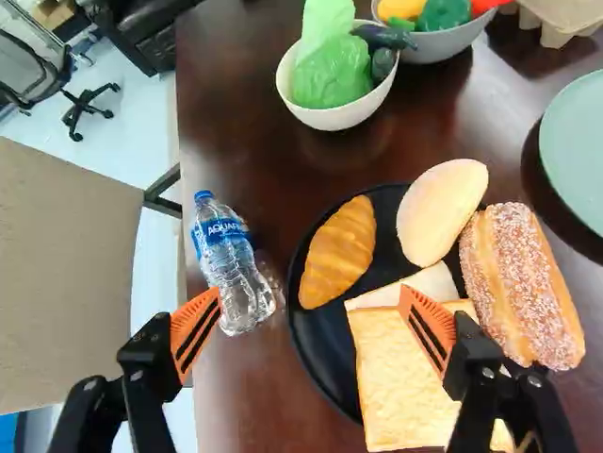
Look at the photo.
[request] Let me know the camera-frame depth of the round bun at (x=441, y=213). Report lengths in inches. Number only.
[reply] 8.1
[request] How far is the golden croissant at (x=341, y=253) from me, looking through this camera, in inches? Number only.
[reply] 9.1
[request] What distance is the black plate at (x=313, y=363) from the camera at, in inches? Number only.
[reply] 9.2
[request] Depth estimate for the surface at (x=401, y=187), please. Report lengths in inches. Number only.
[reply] 10.6
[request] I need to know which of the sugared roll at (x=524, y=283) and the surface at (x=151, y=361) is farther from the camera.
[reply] sugared roll at (x=524, y=283)
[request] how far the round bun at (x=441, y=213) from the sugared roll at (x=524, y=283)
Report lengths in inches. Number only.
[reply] 3.2
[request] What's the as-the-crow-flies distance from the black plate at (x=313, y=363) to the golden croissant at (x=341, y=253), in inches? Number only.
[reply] 4.7
